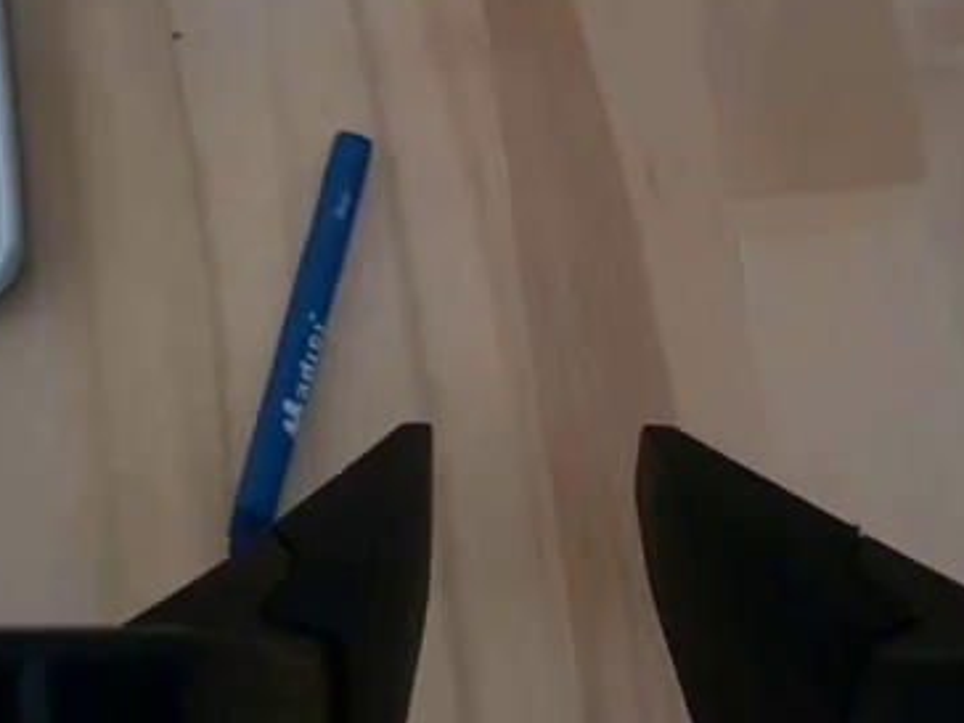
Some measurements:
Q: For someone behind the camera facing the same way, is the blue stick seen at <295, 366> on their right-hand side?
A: no
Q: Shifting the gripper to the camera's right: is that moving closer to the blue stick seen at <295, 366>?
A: no
